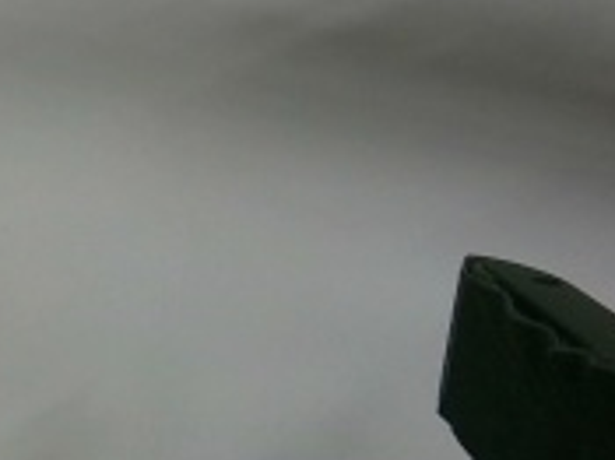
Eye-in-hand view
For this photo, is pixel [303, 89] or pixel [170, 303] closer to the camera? Pixel [170, 303], I think.
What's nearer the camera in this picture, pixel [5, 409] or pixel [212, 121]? Pretty sure it's pixel [5, 409].
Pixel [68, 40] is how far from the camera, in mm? 305 millimeters or so.
